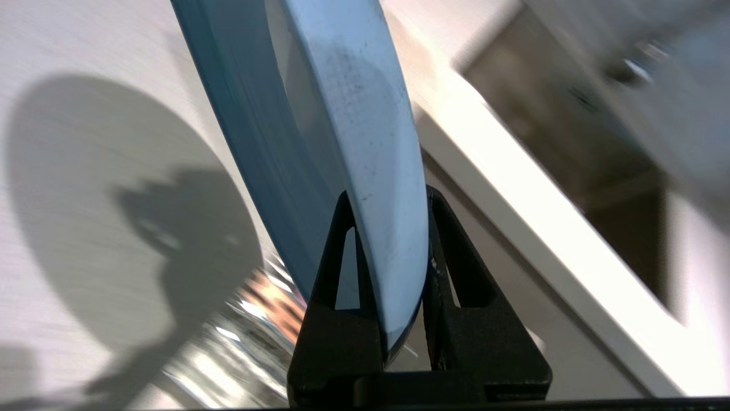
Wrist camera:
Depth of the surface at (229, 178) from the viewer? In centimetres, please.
30.3 centimetres.
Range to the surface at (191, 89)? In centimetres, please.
31.6 centimetres.
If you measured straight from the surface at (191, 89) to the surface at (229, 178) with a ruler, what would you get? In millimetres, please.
87 millimetres.
